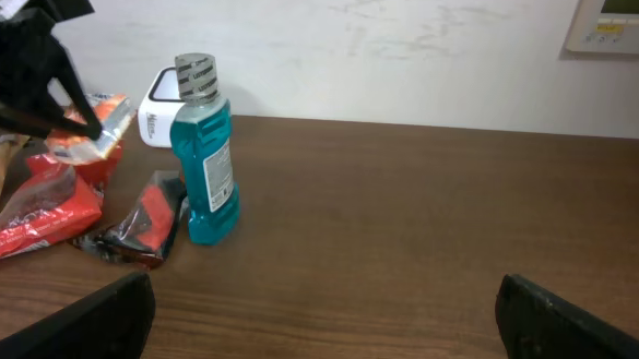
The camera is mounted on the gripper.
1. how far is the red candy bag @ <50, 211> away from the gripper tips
The fingertips are 0.339 m from the red candy bag @ <50, 211>.
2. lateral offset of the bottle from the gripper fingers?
Probably 0.100 m left.
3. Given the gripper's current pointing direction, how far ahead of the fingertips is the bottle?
Looks like 0.200 m.
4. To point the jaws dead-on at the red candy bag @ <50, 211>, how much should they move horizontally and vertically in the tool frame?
To line the gripper up with the red candy bag @ <50, 211> in its own frame, it should move 0.252 m left and 0.105 m down.
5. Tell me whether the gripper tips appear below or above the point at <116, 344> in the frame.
The gripper tips appear above the point at <116, 344> in the frame.
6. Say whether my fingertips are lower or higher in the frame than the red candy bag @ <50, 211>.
In the frame, the fingertips appear lower than the red candy bag @ <50, 211>.
